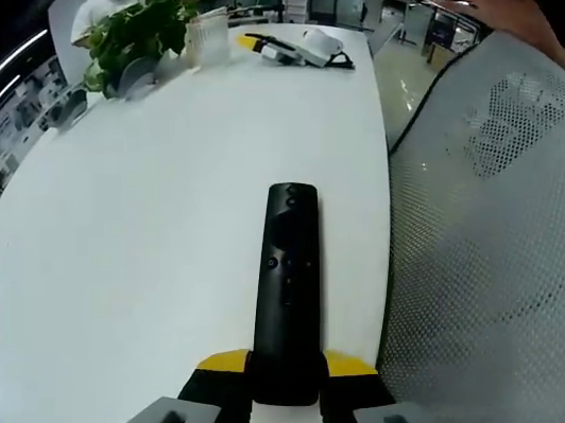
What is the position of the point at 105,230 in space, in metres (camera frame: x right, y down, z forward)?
(-0.172, 0.012, 0.167)

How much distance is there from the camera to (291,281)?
4.65 inches

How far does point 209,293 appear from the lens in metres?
0.136

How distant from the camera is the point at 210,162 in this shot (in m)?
0.209

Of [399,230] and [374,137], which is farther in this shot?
[374,137]

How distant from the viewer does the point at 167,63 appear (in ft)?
1.516

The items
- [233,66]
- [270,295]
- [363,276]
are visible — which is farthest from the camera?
[233,66]

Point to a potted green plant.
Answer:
(138,31)

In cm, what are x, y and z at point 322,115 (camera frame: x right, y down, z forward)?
(4.8, -12.1, 25.7)

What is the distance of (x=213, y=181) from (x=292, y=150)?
0.266ft

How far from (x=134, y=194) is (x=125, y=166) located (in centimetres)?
6.0

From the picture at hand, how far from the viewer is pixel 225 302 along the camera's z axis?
133 millimetres

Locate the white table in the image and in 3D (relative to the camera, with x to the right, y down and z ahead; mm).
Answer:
[149,243], at (-109, 23, 159)

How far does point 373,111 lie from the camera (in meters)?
0.269

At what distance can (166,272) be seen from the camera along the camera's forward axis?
144mm

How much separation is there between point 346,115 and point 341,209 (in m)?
0.154

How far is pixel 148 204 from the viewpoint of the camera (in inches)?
7.18

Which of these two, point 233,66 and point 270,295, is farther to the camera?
point 233,66

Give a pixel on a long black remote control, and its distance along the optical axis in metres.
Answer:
(288, 285), 0.117 metres

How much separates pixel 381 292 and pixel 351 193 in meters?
0.084
